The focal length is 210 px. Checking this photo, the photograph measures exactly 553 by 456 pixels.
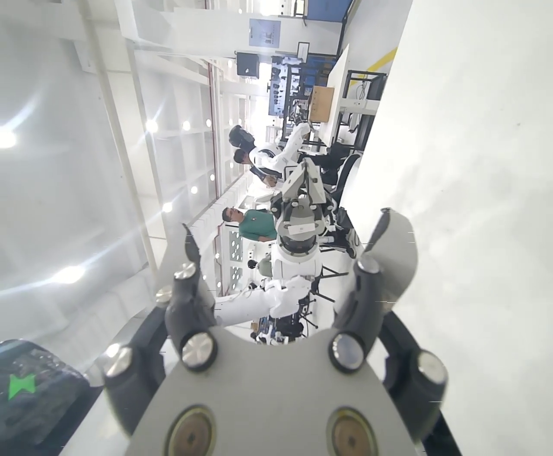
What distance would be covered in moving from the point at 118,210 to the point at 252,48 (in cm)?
448.4

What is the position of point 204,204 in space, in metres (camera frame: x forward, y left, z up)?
(6.027, 2.346, 0.451)

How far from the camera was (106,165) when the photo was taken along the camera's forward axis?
3889 millimetres

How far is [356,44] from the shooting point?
2.936m

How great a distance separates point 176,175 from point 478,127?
5840 millimetres

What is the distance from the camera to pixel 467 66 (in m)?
0.240

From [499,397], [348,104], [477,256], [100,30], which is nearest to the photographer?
[499,397]

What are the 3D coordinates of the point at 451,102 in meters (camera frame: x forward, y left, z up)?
(0.259, -0.227, 0.154)

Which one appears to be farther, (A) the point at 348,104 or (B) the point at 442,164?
(A) the point at 348,104

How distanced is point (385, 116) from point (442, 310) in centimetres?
41.4

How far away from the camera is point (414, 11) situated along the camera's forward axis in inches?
15.21

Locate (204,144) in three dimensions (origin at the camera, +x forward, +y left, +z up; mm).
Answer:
(5877, 2301, 2271)

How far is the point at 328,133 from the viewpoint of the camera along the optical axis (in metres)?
1.486

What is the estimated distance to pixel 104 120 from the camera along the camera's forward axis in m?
3.797

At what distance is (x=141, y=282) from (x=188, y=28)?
5.887 metres

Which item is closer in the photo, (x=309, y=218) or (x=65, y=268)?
(x=309, y=218)

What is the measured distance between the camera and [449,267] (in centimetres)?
22.5

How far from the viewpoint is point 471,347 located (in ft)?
0.613

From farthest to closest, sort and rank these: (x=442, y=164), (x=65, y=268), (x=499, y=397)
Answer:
1. (x=65, y=268)
2. (x=442, y=164)
3. (x=499, y=397)

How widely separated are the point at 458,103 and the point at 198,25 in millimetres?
6100

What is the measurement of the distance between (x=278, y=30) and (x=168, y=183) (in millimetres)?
4190

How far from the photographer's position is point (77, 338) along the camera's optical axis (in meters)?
3.432

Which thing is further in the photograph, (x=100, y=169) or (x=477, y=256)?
(x=100, y=169)
